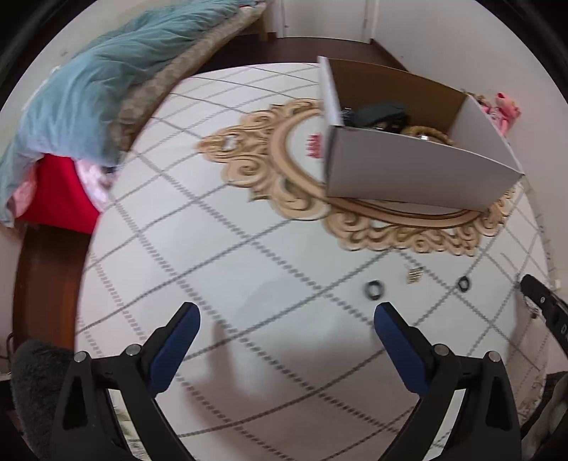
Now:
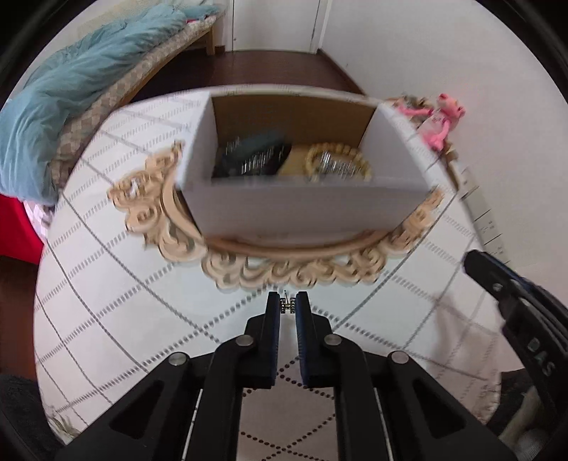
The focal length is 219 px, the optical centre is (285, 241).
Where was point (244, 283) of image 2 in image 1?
[370, 244]
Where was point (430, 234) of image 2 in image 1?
[508, 221]
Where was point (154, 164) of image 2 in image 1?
[252, 122]
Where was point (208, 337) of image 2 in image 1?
[331, 300]
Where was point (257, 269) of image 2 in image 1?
[382, 231]
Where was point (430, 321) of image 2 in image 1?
[510, 300]
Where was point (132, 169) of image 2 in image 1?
[225, 126]
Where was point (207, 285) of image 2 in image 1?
[330, 243]
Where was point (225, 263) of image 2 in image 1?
[350, 223]
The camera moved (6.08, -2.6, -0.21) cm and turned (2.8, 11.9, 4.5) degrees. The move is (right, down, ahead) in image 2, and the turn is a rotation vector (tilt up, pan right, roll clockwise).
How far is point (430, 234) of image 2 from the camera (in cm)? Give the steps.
Same point in image 1: (508, 221)
Lens distortion: too large to triangulate
Estimated depth ≈ 20.6 cm
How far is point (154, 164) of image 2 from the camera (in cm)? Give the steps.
Same point in image 1: (252, 122)
Lens distortion: too large to triangulate
Estimated depth ≈ 20.6 cm
